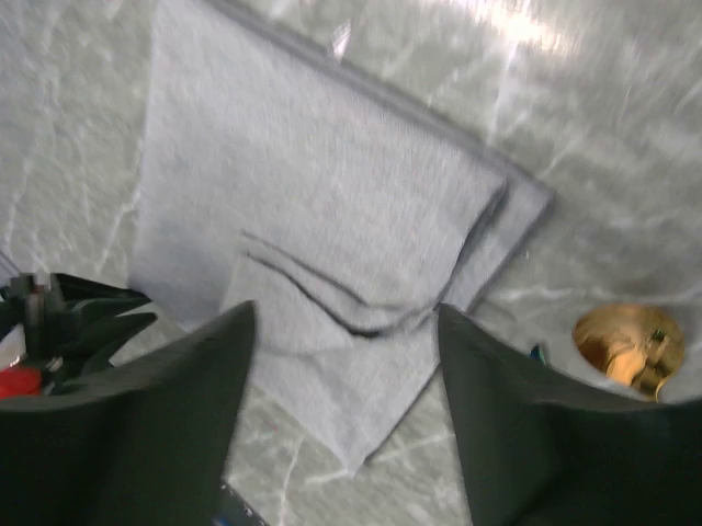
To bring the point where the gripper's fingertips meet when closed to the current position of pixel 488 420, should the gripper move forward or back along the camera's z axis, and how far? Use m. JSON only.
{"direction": "back", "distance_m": 0.062}

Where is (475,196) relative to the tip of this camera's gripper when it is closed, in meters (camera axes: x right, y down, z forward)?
(0.062, -0.050, 0.060)

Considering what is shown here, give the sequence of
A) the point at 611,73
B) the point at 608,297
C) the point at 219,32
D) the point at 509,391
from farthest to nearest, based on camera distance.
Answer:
the point at 219,32, the point at 608,297, the point at 611,73, the point at 509,391

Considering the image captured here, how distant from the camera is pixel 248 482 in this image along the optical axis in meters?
0.417

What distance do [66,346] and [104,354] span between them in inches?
1.62

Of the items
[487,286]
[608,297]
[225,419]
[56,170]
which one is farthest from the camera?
[56,170]

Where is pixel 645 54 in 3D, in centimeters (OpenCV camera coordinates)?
(10.7, -7.7, 15.9)

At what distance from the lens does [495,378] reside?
0.277 feet

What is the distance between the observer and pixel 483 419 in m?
0.092

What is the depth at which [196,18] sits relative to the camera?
10.37 inches

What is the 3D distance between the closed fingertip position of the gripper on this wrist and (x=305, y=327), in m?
0.153

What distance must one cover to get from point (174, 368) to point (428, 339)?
0.596 ft

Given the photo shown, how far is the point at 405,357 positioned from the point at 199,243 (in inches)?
7.06

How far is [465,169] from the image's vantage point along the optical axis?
0.208m

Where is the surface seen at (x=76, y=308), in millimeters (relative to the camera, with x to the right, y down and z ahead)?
(-181, 31, 273)

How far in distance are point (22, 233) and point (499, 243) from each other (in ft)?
1.825

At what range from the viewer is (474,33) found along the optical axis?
7.34 inches

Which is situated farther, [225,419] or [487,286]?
[487,286]

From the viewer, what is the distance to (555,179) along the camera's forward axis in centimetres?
18.9

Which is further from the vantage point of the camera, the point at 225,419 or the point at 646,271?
the point at 646,271

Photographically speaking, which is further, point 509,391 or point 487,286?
point 487,286

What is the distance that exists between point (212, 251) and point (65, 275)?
0.377 feet

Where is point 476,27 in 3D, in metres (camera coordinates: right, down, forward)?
(0.051, -0.101, 0.185)

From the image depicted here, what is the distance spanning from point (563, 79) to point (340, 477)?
1.015 feet

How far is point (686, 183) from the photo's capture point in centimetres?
16.5

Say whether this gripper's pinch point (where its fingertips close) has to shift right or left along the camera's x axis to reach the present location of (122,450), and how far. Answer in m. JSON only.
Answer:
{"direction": "left", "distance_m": 0.032}

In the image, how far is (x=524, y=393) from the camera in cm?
7.4
